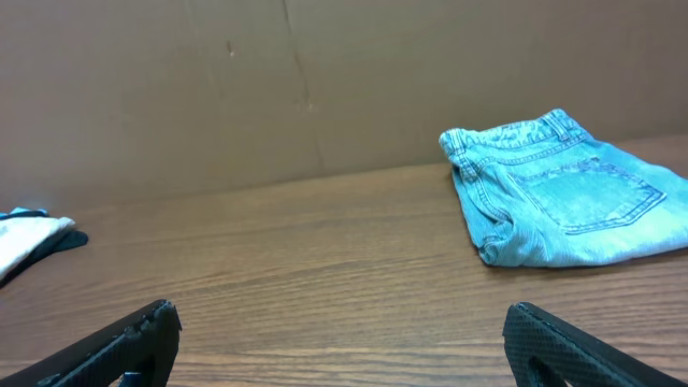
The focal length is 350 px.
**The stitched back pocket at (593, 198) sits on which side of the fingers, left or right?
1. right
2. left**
1. right

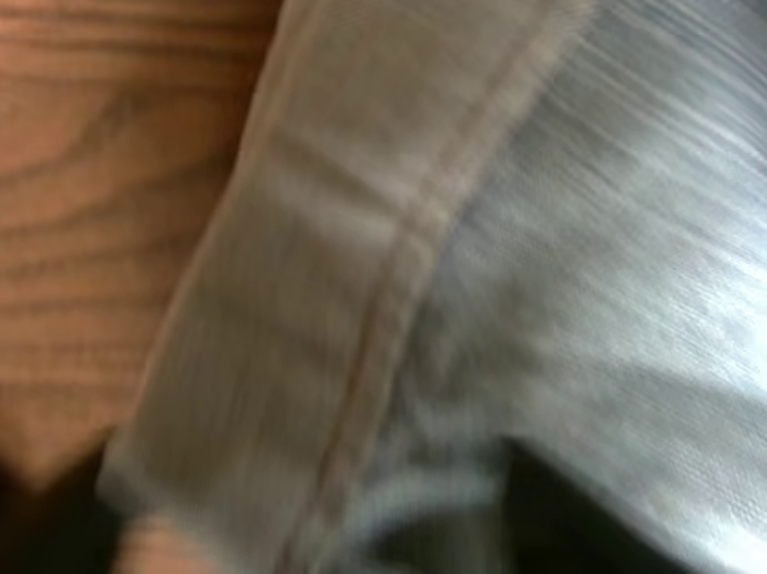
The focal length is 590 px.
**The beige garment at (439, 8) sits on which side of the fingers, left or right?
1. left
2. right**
2. right

